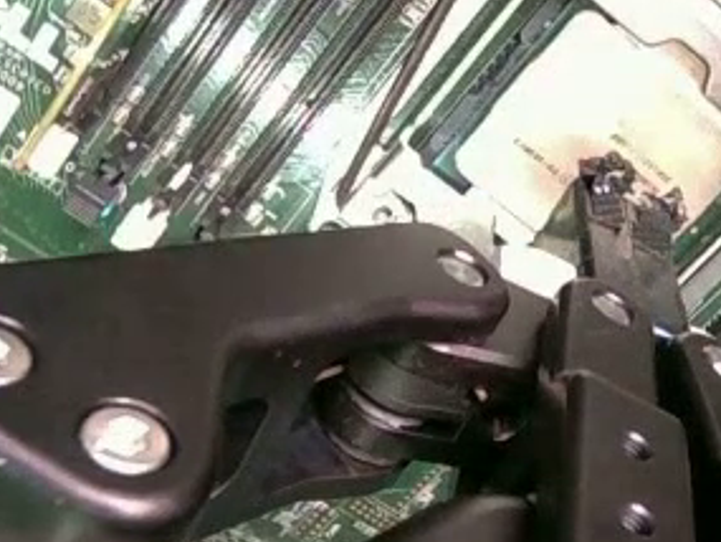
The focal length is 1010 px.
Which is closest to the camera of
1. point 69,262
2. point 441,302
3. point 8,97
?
point 69,262

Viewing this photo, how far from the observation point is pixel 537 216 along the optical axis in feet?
0.61

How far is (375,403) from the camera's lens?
0.11 meters

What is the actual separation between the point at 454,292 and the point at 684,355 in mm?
35

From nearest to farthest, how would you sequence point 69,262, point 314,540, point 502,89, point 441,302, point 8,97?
point 69,262 < point 441,302 < point 502,89 < point 8,97 < point 314,540

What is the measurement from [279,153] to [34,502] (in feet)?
0.43

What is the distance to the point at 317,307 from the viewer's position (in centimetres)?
9.9

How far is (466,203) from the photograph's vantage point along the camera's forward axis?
0.19 metres

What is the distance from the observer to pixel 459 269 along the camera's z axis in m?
0.12

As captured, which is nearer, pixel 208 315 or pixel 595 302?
pixel 208 315

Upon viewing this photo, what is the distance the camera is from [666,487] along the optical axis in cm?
8.9

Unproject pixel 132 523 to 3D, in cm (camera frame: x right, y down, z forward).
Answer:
(-1.5, 1.7, 7.0)

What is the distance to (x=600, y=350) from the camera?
4.44 inches

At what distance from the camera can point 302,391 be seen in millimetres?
105

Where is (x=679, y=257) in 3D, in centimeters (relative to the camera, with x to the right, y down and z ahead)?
(6.3, -0.3, 19.1)

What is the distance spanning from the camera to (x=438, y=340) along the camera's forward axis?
11.2 cm

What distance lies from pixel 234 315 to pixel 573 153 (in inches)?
4.04

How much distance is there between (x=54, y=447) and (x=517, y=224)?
129mm

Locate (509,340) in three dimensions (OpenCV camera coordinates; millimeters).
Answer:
(18, 8, 119)

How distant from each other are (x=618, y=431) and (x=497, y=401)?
0.03m

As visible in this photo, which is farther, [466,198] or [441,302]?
[466,198]

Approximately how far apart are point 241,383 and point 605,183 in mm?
87

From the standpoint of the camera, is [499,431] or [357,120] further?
[357,120]
